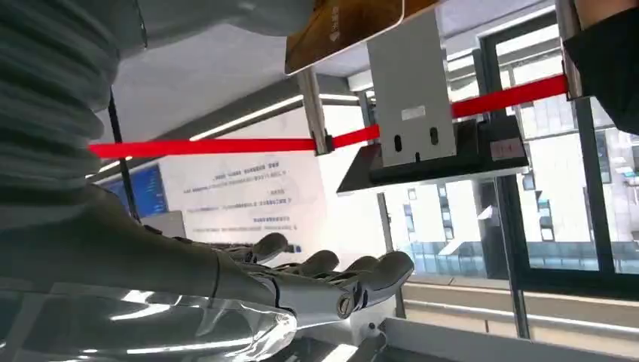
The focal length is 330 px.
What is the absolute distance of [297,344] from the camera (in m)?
3.514

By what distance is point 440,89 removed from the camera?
868 millimetres

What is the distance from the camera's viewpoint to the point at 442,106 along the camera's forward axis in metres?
0.868
